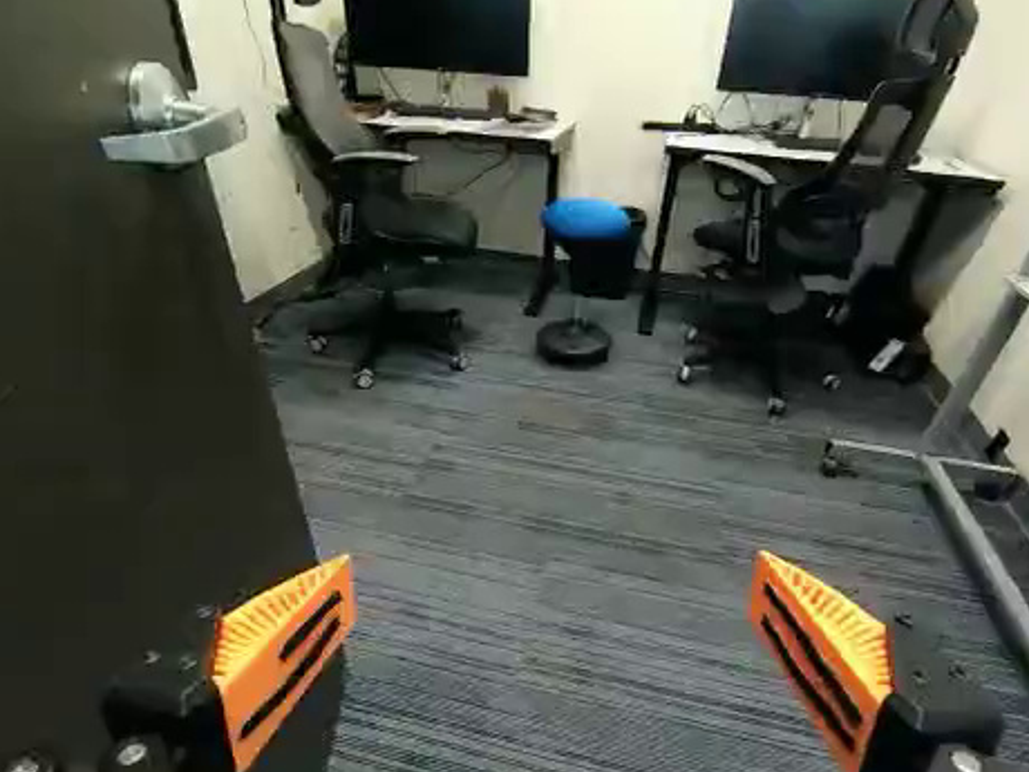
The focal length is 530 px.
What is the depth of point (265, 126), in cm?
218.1
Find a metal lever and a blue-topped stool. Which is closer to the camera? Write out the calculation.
Metal lever: pixel (184, 133), depth ≈ 45.0 cm
Blue-topped stool: pixel (600, 233), depth ≈ 183.3 cm
Comparison: 45.0 < 183.3
Closer: metal lever
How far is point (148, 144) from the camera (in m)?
0.444
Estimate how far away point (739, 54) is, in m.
2.074
